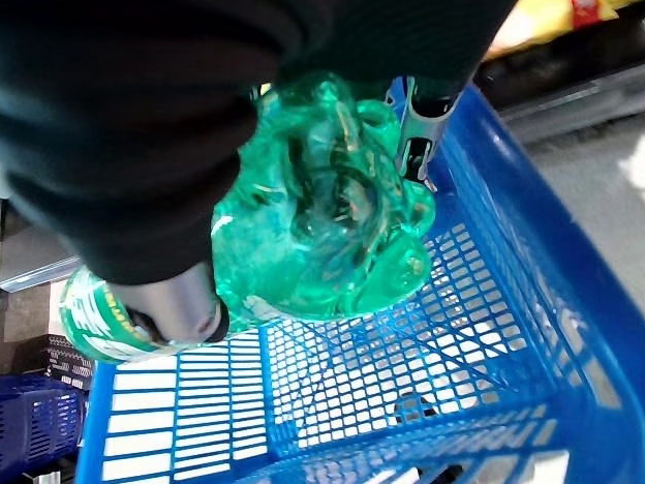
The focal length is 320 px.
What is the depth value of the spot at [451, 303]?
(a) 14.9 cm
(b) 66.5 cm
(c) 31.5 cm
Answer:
c
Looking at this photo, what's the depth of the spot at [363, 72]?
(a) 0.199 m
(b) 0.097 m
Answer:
b
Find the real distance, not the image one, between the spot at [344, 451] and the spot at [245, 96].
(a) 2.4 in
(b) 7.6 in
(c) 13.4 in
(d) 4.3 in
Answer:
c
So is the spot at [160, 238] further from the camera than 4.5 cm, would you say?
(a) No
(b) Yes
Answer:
b
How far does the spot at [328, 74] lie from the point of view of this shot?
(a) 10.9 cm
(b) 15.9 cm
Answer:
a
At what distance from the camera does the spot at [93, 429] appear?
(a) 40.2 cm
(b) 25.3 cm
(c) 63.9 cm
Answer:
b
